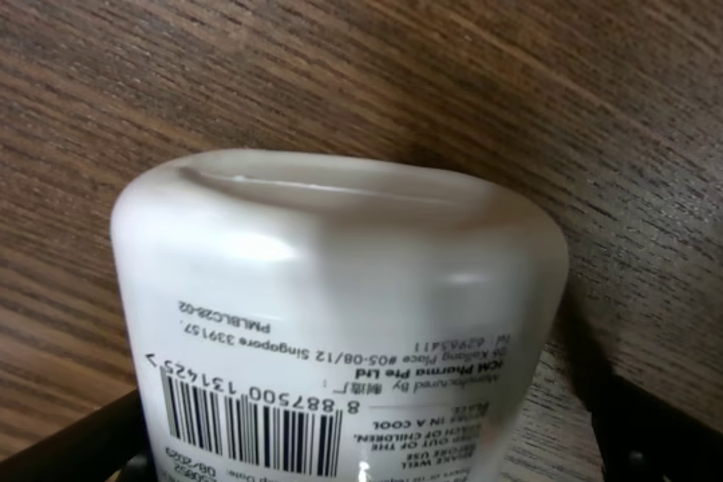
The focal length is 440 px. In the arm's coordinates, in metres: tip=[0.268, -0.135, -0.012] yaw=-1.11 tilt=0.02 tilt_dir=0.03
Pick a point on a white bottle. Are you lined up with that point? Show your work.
White bottle: pixel (342, 281)
Spot straight below the gripper: (390, 387)
Offset right in the image ~ -0.006 m
Offset up in the image ~ 0.044 m
Image right, in the arm's axes = (cos(yaw), sin(yaw)) = (cos(-1.11), sin(-1.11)) = (0.445, -0.896)
Image up, in the arm's axes = (-sin(yaw), cos(yaw)) = (0.896, 0.445)
Move = offset right * image right + offset up * image up = -0.006 * (0.445, -0.896) + 0.044 * (0.896, 0.445) = (0.037, 0.025) m
New position = tip + move = (0.268, -0.135) + (0.037, 0.025) = (0.305, -0.110) m
Length of the move = sqrt(0.037**2 + 0.025**2) = 0.045 m
Lined up (within 0.02 m)? 0.045 >= 0.02, so no
